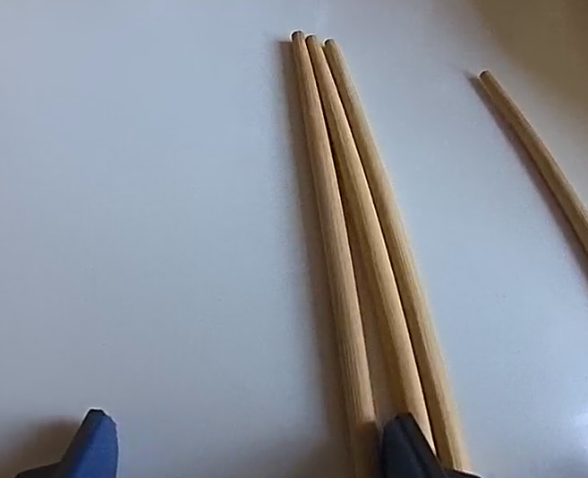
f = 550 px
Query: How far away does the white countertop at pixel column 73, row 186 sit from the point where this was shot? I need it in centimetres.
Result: Close to 15.1 cm.
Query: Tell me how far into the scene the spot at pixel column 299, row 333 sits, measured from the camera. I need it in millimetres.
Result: About 136 mm from the camera.
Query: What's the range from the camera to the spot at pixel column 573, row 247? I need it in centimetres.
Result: Roughly 15.6 cm.
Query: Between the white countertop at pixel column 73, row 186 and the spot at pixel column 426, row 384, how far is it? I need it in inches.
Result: Roughly 4.4 in in a straight line.
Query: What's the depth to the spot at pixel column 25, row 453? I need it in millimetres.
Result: Roughly 115 mm.
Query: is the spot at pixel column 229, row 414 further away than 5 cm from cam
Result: Yes.
